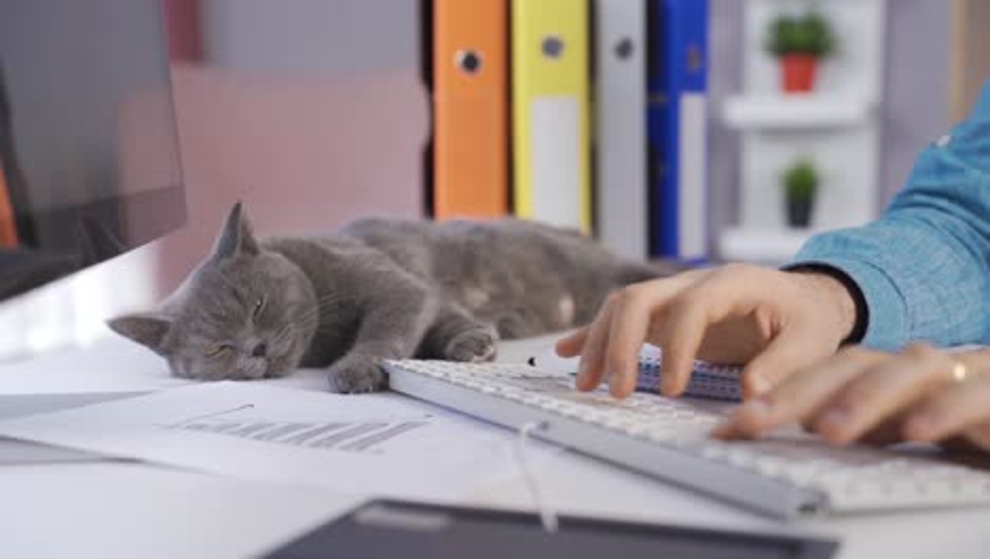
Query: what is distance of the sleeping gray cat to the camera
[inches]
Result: Somewhere near 44.8 inches.
